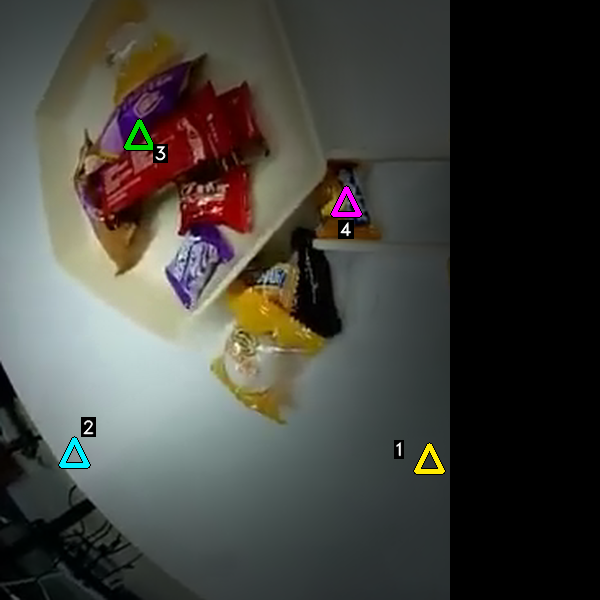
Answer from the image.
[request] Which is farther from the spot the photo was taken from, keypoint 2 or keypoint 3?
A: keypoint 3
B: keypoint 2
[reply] B
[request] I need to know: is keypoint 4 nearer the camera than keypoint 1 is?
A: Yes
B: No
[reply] A
